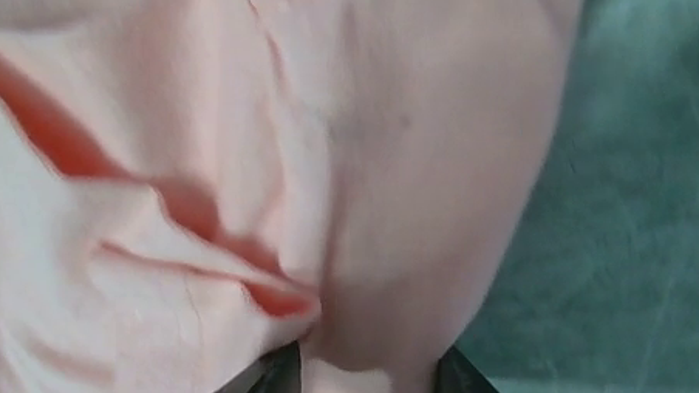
Left of the end effector or right of it, where's the cloth at column 186, row 144?
A: left
B: right

A

Please estimate how far the cloth at column 186, row 144 lies ahead of the gripper tips along its pointing axis. Round it.

3 centimetres.

